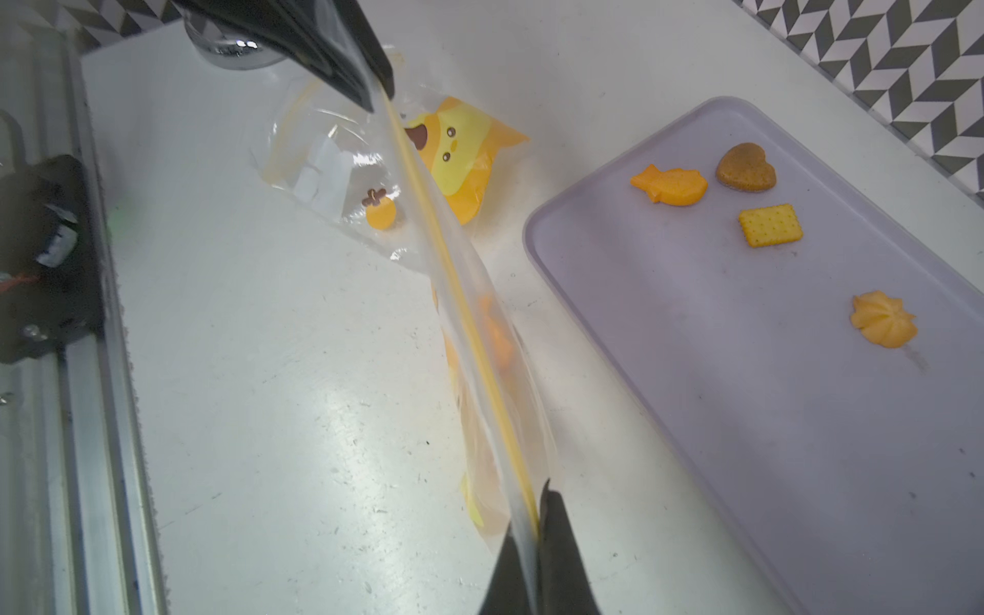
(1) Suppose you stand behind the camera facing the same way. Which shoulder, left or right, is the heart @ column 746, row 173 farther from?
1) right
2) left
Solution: 2
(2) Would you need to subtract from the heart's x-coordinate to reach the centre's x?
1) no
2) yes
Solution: 2
